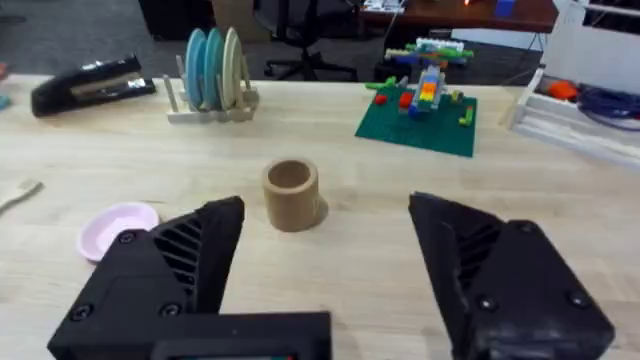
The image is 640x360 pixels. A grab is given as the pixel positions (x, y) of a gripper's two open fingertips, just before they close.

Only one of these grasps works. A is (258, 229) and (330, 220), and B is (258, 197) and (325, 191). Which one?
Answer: B

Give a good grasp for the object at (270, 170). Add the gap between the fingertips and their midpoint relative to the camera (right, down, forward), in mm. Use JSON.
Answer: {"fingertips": [[255, 198], [328, 191]], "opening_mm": 78, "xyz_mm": [-34, 22, 392]}

